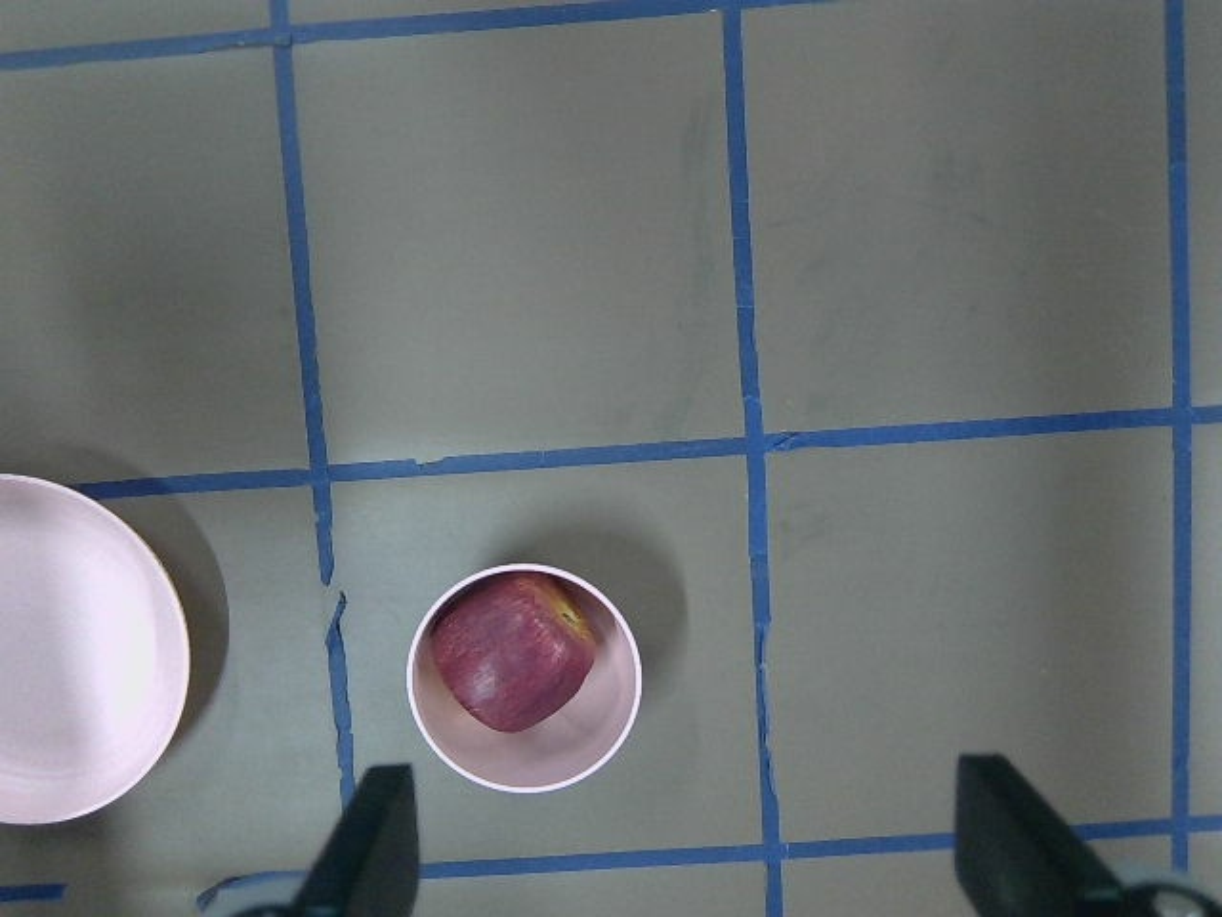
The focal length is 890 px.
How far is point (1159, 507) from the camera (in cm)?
48.7
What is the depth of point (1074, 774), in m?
0.502
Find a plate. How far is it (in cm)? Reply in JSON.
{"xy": [96, 654], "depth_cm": 49.8}
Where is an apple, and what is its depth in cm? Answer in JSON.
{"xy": [516, 644], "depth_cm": 46.3}
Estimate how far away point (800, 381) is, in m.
0.483
